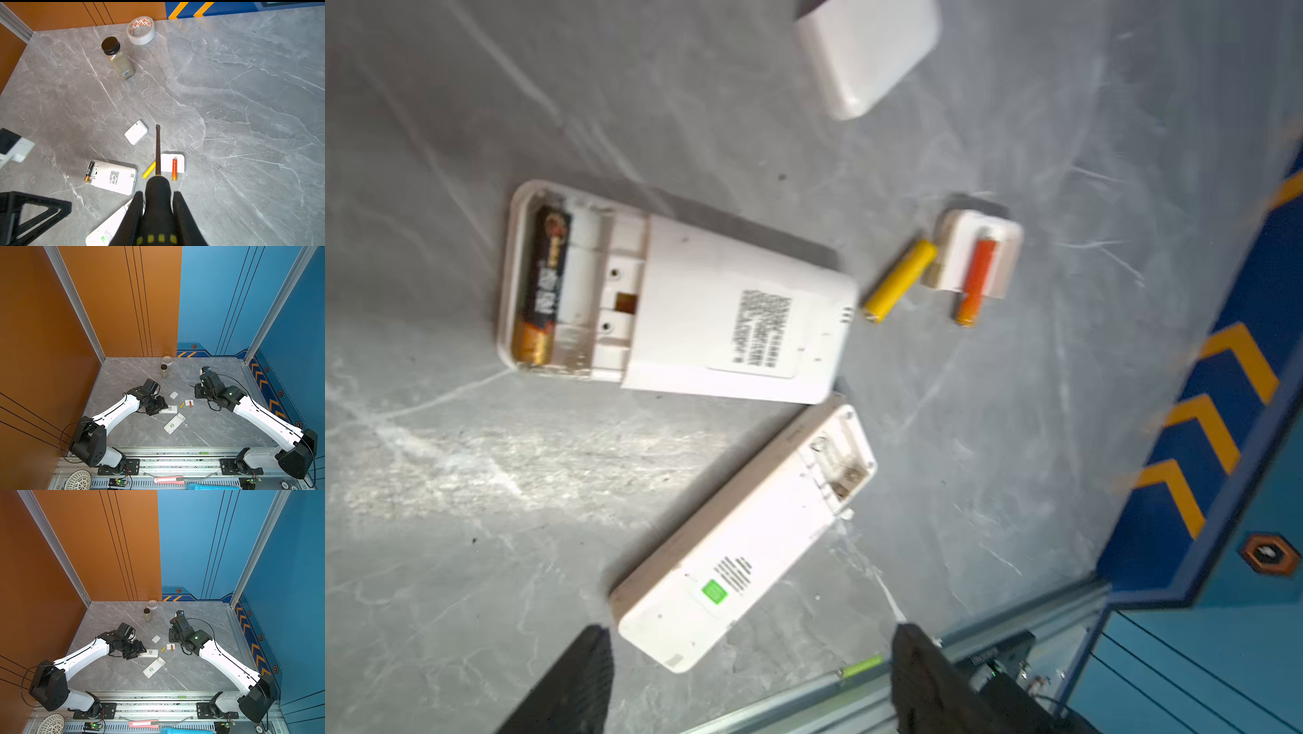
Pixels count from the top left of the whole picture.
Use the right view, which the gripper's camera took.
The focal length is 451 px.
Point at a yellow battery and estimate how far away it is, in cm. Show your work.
Position in the image: (900, 279)
Edges: (866, 318), (930, 242)
Size in pixels = sqrt((930 - 866)^2 + (318 - 242)^2) = 99 px
Physical size: about 4.5 cm
Distance from the camera = focal length * physical size / size in pixels = 451 * 4.5 / 99 = 20.5 cm
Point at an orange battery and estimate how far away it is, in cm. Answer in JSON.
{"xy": [978, 279], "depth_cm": 23.5}
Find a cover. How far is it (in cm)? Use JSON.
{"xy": [955, 243], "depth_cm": 21.8}
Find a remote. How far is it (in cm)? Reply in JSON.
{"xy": [683, 307], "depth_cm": 15.0}
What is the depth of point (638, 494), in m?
0.185
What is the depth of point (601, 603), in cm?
19.4
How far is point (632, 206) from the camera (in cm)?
14.8
